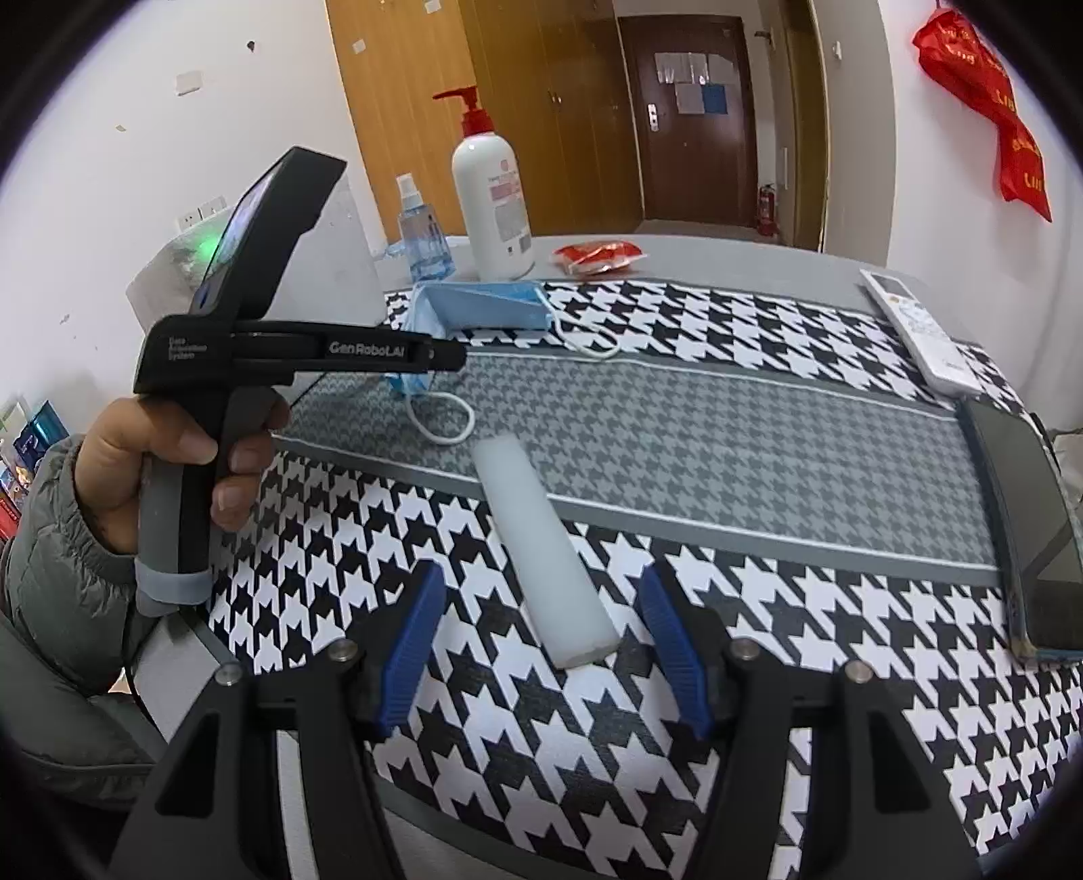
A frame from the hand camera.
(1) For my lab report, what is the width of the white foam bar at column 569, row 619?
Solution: 22 mm
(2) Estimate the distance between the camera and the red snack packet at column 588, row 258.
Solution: I'd estimate 319 mm.
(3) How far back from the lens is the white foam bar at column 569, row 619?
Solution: It's about 120 mm away.
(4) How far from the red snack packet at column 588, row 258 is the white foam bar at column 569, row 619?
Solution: My estimate is 297 mm.
